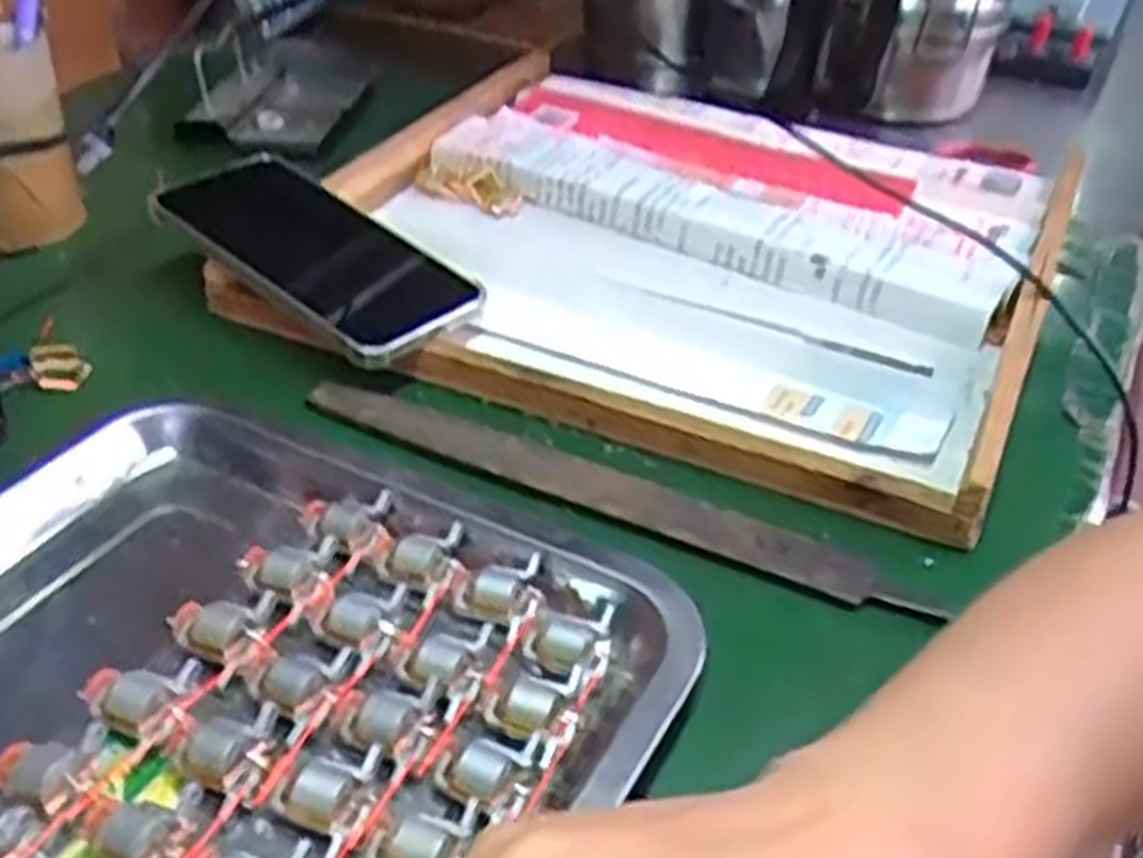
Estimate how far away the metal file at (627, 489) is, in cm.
43.7
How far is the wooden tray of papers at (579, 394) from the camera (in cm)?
59.0
